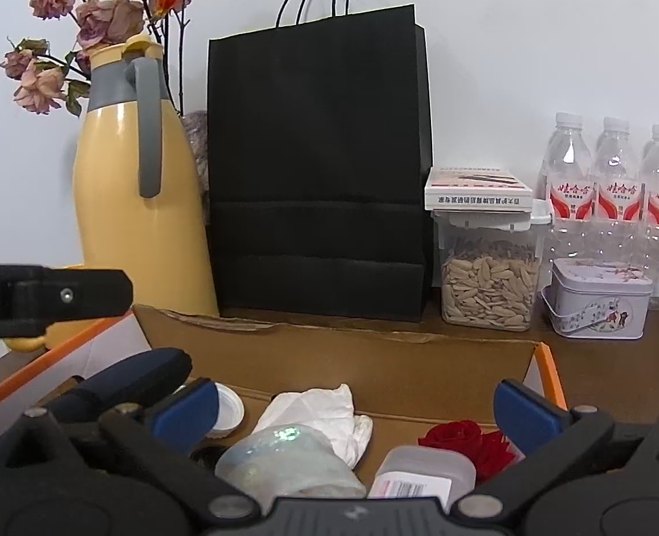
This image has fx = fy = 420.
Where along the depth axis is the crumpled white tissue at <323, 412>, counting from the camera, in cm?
27.5 cm
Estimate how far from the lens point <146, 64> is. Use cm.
30.9 cm
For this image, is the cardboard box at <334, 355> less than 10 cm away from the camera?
no
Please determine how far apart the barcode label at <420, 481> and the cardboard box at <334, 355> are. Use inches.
5.8 in
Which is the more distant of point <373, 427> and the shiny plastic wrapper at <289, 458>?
point <373, 427>
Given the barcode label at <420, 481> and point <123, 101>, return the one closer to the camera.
the barcode label at <420, 481>
